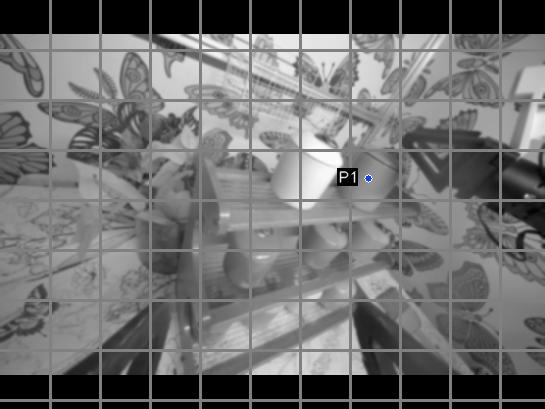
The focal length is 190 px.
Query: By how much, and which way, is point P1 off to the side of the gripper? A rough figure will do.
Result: 0.16m right
